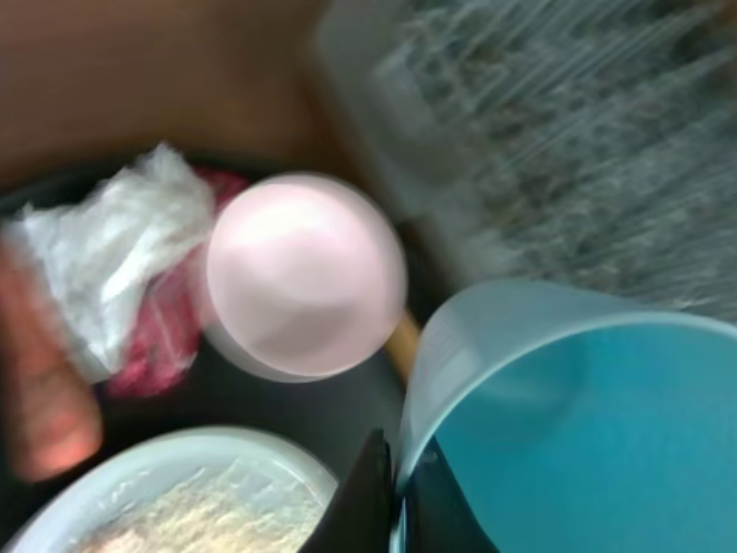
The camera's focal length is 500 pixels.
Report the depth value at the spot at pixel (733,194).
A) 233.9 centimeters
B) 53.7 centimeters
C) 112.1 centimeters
B)
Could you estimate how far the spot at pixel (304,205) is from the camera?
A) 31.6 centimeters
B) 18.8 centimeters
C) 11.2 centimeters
A)
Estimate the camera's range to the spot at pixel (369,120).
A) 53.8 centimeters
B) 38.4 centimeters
B)
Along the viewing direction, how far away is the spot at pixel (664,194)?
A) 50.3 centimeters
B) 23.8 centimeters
A)
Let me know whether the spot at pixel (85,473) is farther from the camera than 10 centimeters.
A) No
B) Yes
B)
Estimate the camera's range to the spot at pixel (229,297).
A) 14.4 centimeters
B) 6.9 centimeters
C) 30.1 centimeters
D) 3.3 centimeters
C)
